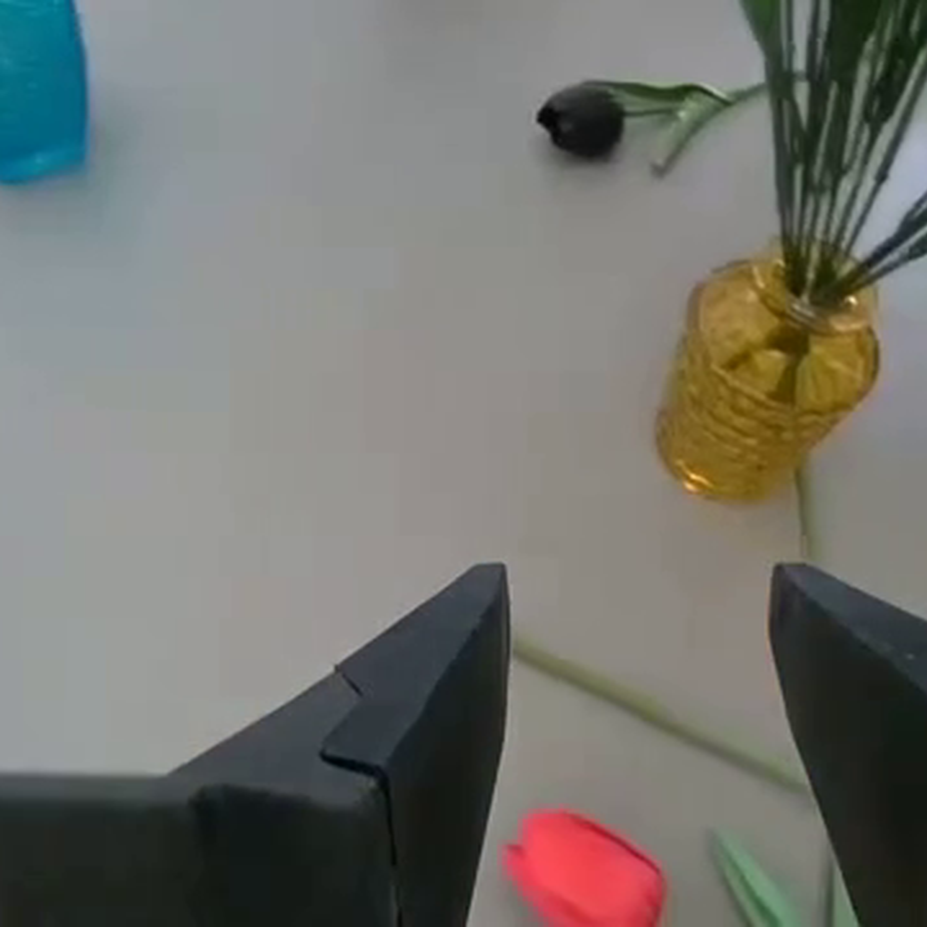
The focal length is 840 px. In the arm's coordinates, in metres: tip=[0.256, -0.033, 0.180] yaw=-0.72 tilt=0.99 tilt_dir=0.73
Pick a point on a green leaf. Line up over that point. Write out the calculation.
Green leaf: at (755, 889)
Where the gripper would land: (498, 867)
Gap right in the picture: about 0.082 m
Gap up in the picture: about -0.001 m
Picture right, in the arm's axes = (cos(yaw), sin(yaw)) = (cos(-0.72), sin(-0.72)) = (0.752, -0.659)
Picture up, in the arm's axes = (-sin(yaw), cos(yaw)) = (0.659, 0.752)
Move = gap right * picture right + gap up * picture up = 0.082 * (0.752, -0.659) + (-0.001) * (0.659, 0.752) = (0.061, -0.055) m
Goal = tip + move = (0.256, -0.033) + (0.061, -0.055) = (0.317, -0.088) m
Distance to move = sqrt(0.061^2 + (-0.055)^2) = 0.082 m
Lined up before the move (within 0.02 m)? 0.082 >= 0.02, so no
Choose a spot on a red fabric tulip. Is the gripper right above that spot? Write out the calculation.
Red fabric tulip: at (590, 884)
Where the gripper would land: (498, 867)
Gap right in the picture: about 0.025 m
Gap up in the picture: about -0.006 m
Picture right, in the arm's axes = (cos(yaw), sin(yaw)) = (cos(-0.72), sin(-0.72)) = (0.752, -0.659)
Picture up, in the arm's axes = (-sin(yaw), cos(yaw)) = (0.659, 0.752)
Move = gap right * picture right + gap up * picture up = 0.025 * (0.752, -0.659) + (-0.006) * (0.659, 0.752) = (0.015, -0.021) m
Goal = tip + move = (0.256, -0.033) + (0.015, -0.021) = (0.271, -0.054) m
Distance to move = sqrt(0.015^2 + (-0.021)^2) = 0.026 m
Lined up (within 0.02 m)? 0.026 >= 0.02, so no
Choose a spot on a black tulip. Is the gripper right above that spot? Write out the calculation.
Black tulip: at (585, 117)
Where the gripper would land: (498, 867)
Gap right in the picture: about 0.027 m
Gap up in the picture: about 0.362 m
Picture right, in the arm's axes = (cos(yaw), sin(yaw)) = (cos(-0.72), sin(-0.72)) = (0.752, -0.659)
Picture up, in the arm's axes = (-sin(yaw), cos(yaw)) = (0.659, 0.752)
Move = gap right * picture right + gap up * picture up = 0.027 * (0.752, -0.659) + 0.362 * (0.659, 0.752) = (0.259, 0.254) m
Goal = tip + move = (0.256, -0.033) + (0.259, 0.254) = (0.515, 0.221) m
Distance to move = sqrt(0.259^2 + 0.254^2) = 0.363 m
Lined up (within 0.02 m)? 0.363 >= 0.02, so no
